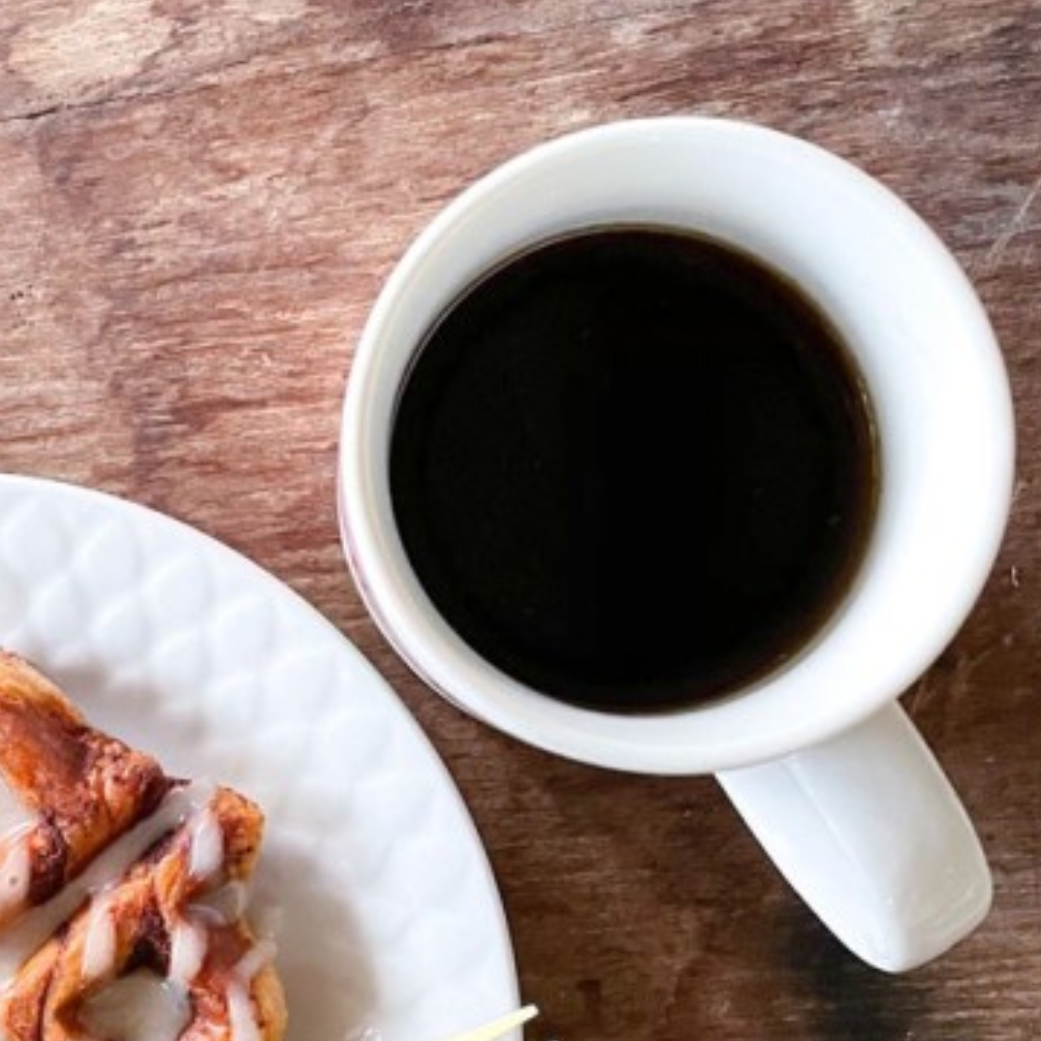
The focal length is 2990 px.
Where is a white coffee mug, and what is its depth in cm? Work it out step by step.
Position in the image: (899, 585)
Edge pixels: (603, 132), (929, 958)
Size in the image = √((929 − 603)² + (958 − 132)²) = 888 px
Real size ≈ 11.6 cm
Depth = focal length × real size / size in the image = 2990 × 11.6 / 888 = 39.1 cm
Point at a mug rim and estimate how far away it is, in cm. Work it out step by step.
Position in the image: (774, 693)
Edge pixels: (362, 344), (966, 612)
Size in the image = √((966 − 362)² + (612 − 344)²) = 661 px
Real size ≈ 8.5 cm
Depth = focal length × real size / size in the image = 2990 × 8.5 / 661 = 38.4 cm
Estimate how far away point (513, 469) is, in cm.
41.4
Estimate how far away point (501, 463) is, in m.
0.414
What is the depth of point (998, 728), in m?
0.459
